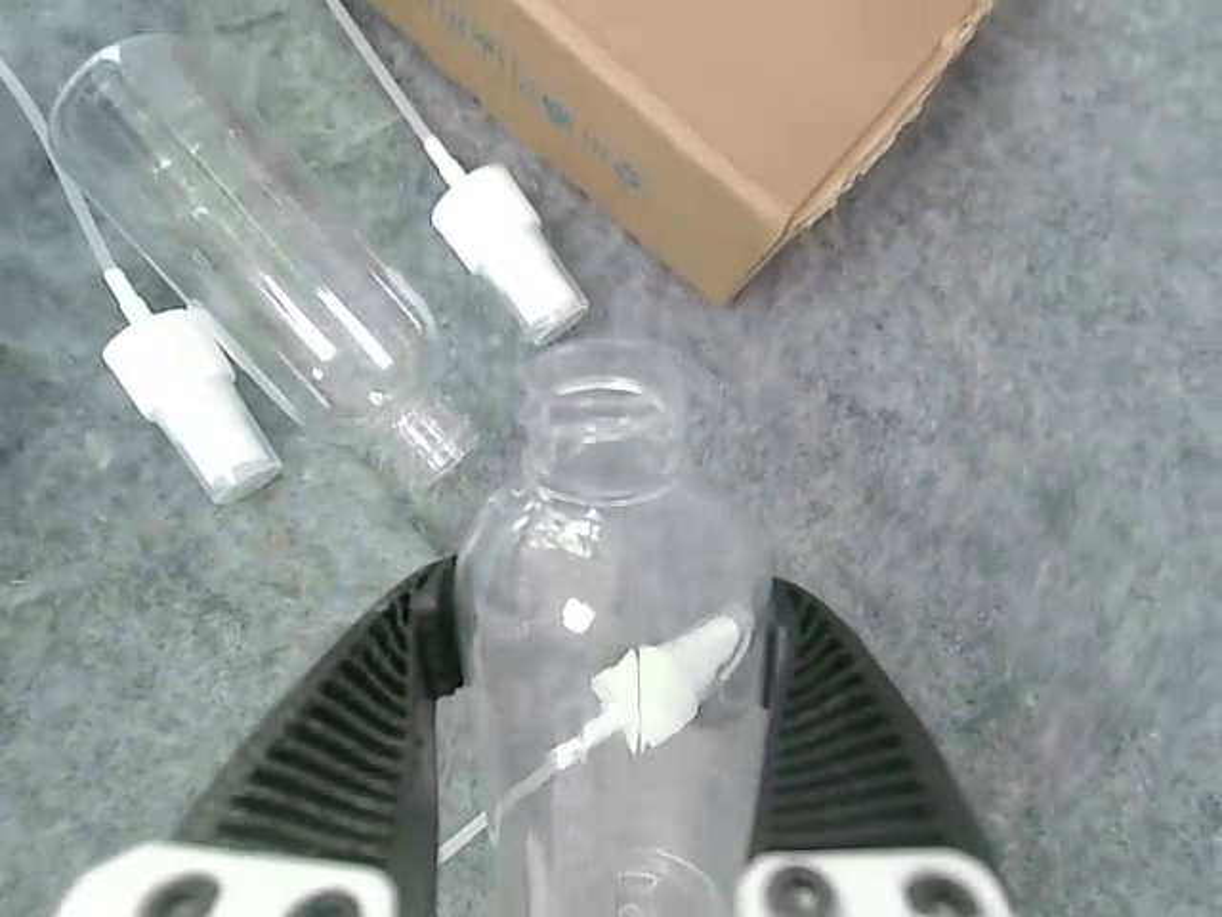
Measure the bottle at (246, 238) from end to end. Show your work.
Physical span ~ 14.2 cm
Edges: (87, 61), (453, 467)
Apparent span = sqrt((453 - 87)**2 + (467 - 61)**2) = 547 px
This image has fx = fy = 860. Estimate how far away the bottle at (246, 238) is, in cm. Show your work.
Depth = focal length * physical span / apparent span = 860 * 14.2 / 547 = 22.3 cm
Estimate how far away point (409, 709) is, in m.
0.104
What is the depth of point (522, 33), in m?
0.189
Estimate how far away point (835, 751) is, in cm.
9.7
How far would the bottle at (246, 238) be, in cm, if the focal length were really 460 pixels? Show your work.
Depth = focal length * physical span / apparent span = 460 * 14.2 / 547 = 11.9 cm
